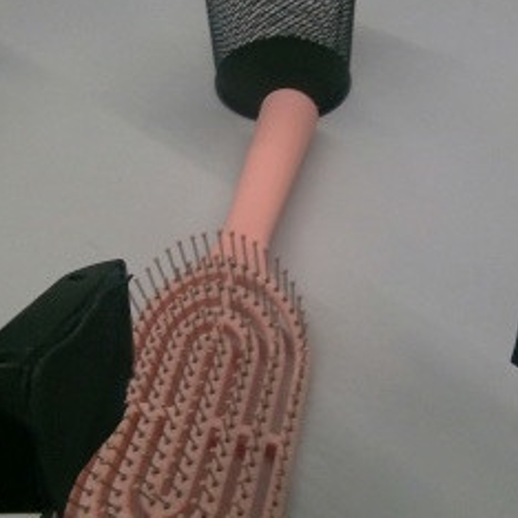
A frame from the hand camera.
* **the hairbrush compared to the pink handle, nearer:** The hairbrush
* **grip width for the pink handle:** 0.9 in
